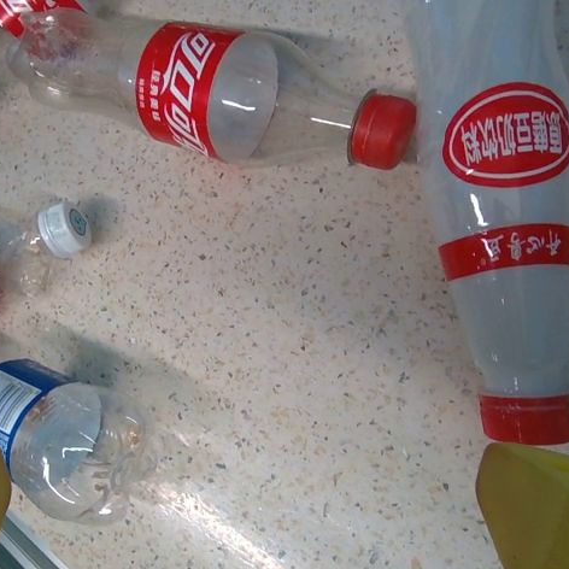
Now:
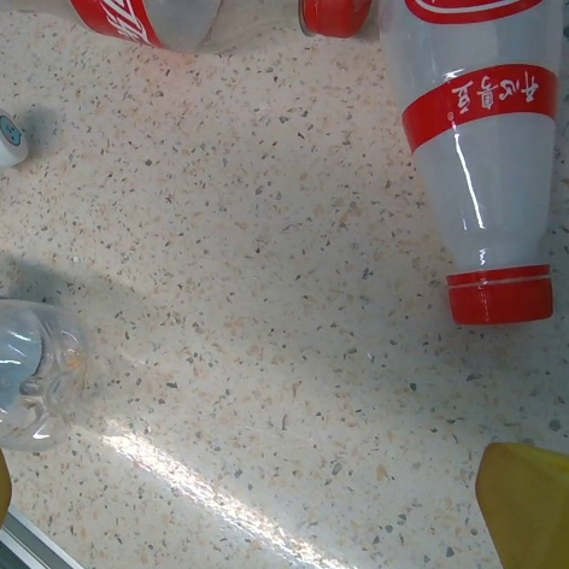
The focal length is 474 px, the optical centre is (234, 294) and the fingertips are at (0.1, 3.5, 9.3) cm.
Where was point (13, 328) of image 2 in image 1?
[84, 414]
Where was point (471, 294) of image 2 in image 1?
[502, 416]
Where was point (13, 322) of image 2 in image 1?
[84, 408]
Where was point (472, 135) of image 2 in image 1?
[502, 280]
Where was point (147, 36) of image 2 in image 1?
[208, 153]
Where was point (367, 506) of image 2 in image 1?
out of view
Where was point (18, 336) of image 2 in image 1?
[89, 422]
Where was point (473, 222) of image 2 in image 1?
[502, 355]
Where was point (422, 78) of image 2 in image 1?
[458, 223]
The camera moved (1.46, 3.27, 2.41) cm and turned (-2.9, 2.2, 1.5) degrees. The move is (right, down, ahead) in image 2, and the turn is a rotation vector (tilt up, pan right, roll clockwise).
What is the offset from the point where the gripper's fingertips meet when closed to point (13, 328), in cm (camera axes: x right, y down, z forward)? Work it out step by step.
In image 1: (84, 414)
Lens distortion: small
Corrected for the turn = (84, 414) rotated by (2.9, -2.2, -1.5) degrees = (69, 394)
Shift in y = 394 - 328 = 66 px
Pixels from centre = 394 - 294 = 100 px
Depth = (focal length · move down - pixels from centre · move ahead) / shift = (474 · 3.27 - 100 · 2.41) / 66 = (1549.98 - 241) / 66 = 1308.98 / 66 = 19.8 cm
Right of the camera = (x - centre x) · depth / focal length = (13 - 234) · 19.8 / 474 = -9.2 cm
Down from the camera = (y - centre y) · depth / focal length = (328 - 294) · 19.8 / 474 = 1.4 cm
From the fingertips = (right, down, depth) - fingertips = (-9.2, 1.4, 19.8) - (0.1, 3.5, 9.3) = (-9.3, -2.1, 10.5) cm
If I closed now, would that point be between the fingertips? no
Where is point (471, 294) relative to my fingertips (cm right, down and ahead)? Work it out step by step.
In image 1: (502, 416)
Lens distortion: small
Corrected for the turn = (502, 416) rotated by (2.9, -2.2, -1.5) degrees = (478, 382)
Shift in y = 382 - 294 = 88 px
Pixels from centre = 382 - 294 = 88 px
Depth = (focal length · move down - pixels from centre · move ahead) / shift = (474 · 3.27 - 88 · 2.41) / 88 = (1549.98 - 212.08) / 88 = 1337.9 / 88 = 15.2 cm
Right of the camera = (x - centre x) · depth / focal length = (471 - 234) · 15.2 / 474 = 7.6 cm
Down from the camera = (y - centre y) · depth / focal length = (294 - 294) · 15.2 / 474 = 0.0 cm
From the fingertips = (right, down, depth) - fingertips = (7.6, 0.0, 15.2) - (0.1, 3.5, 9.3) = (7.5, -3.5, 5.9) cm
If I closed now, would that point be between the fingertips? no
